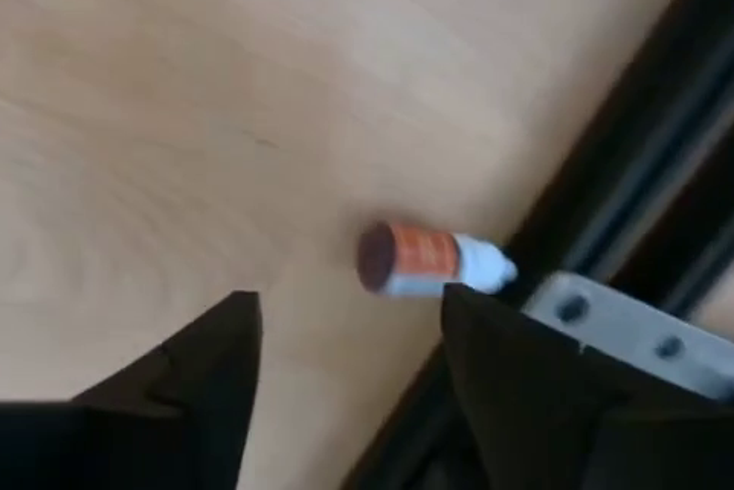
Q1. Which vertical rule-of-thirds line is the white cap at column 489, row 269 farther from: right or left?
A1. Left

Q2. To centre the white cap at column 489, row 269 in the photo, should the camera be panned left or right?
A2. Right

